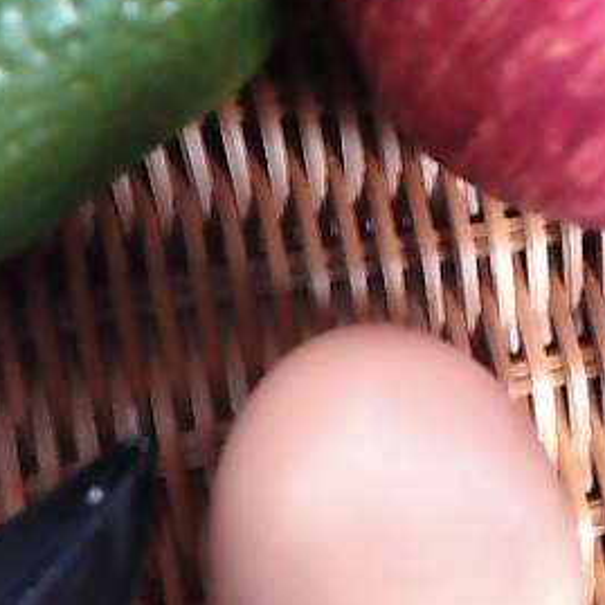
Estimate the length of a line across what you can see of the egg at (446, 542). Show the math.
Real size: about 4.3 cm
Edges: (210, 542), (579, 542)
Size in the image = 579 - 210 = 369 px
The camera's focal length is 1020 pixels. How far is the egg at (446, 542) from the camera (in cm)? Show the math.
Depth = focal length * real size / size in the image = 1020 * 4.3 / 369 = 11.9 cm
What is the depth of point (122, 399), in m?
0.14
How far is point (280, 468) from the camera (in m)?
0.11
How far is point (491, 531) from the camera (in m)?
0.11
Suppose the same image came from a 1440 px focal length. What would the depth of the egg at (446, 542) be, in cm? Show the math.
Depth = focal length * real size / size in the image = 1440 * 4.3 / 369 = 16.8 cm
